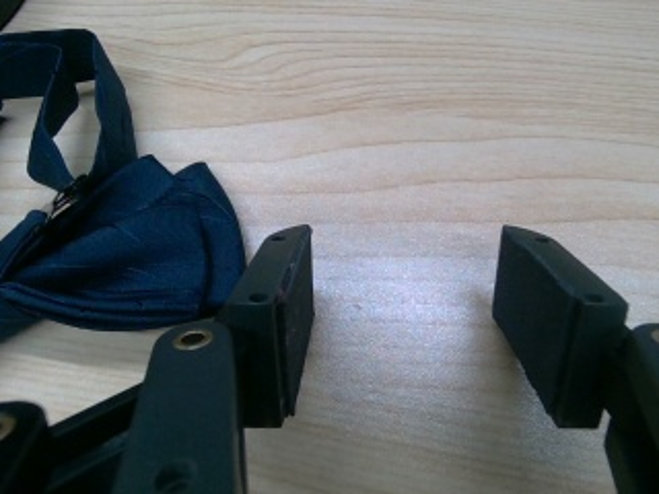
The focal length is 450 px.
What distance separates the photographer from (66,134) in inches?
5.74

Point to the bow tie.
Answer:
(108, 248)

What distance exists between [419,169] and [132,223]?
78 millimetres

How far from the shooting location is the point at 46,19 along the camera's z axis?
0.581 feet

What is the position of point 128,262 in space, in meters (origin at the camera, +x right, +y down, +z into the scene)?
(-0.047, 0.004, 0.109)

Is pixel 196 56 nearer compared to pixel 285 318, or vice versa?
pixel 285 318

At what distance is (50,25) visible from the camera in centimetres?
17.6

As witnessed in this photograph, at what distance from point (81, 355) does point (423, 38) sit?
147 mm

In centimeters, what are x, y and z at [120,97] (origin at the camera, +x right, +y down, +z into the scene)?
(-6.3, -4.6, 14.2)

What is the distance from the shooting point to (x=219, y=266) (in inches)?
4.38

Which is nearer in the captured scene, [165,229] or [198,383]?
[198,383]

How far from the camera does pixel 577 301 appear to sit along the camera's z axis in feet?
0.214

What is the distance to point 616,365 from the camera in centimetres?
6.4

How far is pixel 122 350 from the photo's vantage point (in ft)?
0.360

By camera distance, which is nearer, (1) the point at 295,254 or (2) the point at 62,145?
(1) the point at 295,254

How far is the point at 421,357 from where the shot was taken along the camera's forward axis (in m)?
0.104

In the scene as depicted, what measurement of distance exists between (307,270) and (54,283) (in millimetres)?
57

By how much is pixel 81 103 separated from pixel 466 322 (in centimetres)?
13.9
